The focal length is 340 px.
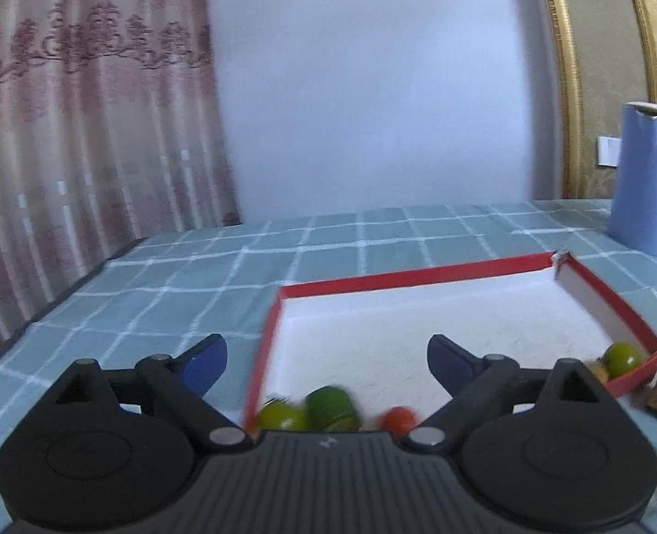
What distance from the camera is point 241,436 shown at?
6.2cm

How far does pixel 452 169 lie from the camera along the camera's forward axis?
103.5 centimetres

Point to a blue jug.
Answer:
[648,181]

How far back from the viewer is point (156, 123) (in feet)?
3.243

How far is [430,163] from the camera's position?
105.2 cm

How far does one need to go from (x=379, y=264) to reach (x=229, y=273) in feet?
0.665

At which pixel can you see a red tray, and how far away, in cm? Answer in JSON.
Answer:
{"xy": [410, 274], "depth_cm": 33.8}

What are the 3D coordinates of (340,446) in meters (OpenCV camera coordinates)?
(0.002, 0.035, 0.059)

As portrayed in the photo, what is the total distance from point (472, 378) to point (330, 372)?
0.172 m

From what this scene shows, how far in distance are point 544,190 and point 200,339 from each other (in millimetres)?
1109

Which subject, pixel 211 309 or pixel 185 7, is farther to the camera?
pixel 185 7

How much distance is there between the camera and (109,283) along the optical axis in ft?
1.556

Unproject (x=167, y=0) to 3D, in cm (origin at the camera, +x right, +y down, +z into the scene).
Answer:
(-59.8, -97.9, 86.2)

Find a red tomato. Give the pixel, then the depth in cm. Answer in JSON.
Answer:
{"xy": [398, 419], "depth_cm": 18.5}

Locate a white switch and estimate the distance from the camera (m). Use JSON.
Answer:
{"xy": [607, 150], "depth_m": 0.723}

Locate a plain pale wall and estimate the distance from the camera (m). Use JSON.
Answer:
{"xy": [373, 85], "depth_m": 0.999}

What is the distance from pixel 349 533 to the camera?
0.127 feet

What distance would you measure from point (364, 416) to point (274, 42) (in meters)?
1.231

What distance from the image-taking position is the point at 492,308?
306 millimetres

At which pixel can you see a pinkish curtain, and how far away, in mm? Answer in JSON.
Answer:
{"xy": [85, 149], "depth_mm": 749}

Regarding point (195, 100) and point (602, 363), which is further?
point (195, 100)

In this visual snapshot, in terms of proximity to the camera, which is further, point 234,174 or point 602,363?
point 234,174

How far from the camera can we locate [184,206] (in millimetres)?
1168
